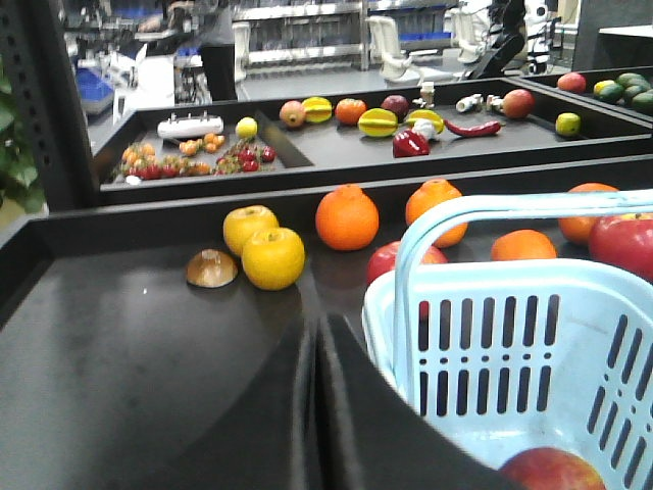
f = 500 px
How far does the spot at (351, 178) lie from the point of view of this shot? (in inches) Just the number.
36.1

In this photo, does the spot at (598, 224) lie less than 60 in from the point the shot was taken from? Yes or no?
Yes

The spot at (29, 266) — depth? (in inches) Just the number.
29.0

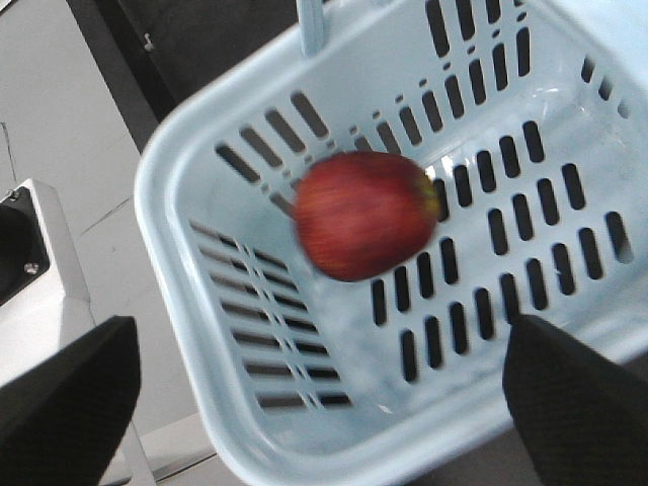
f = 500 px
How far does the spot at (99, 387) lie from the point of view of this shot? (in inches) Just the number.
3.9

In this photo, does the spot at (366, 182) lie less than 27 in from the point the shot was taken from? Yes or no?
Yes

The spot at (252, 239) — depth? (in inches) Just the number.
12.7

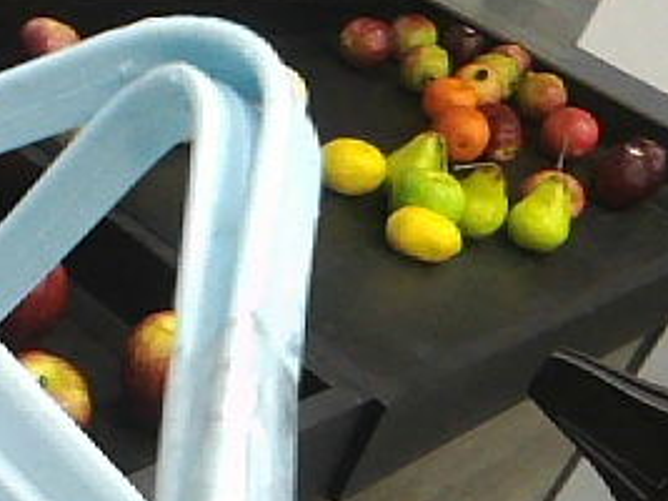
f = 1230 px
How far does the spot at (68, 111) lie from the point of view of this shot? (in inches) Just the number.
7.6

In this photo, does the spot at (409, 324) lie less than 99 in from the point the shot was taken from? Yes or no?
Yes

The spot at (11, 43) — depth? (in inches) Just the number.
55.1

